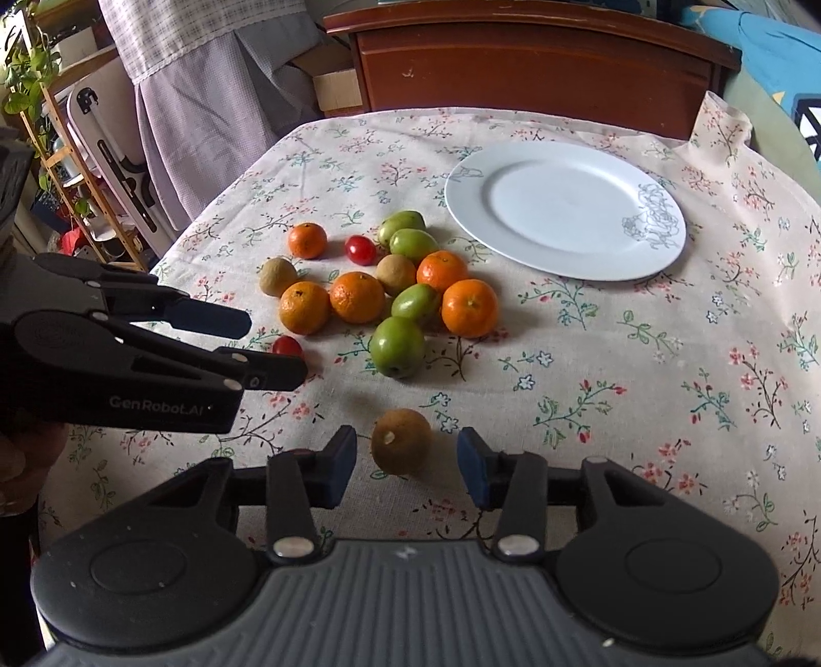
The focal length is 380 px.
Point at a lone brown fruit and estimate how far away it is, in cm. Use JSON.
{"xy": [402, 448], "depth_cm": 15.7}
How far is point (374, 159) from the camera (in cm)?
38.2
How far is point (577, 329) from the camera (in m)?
0.21
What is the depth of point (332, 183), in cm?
36.3
